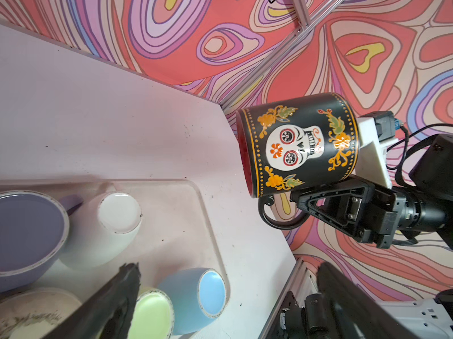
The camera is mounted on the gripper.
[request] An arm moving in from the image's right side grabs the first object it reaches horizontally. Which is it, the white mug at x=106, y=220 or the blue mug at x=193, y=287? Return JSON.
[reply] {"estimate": "the blue mug"}
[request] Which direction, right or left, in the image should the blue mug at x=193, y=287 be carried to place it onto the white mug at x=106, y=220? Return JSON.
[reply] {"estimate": "left"}
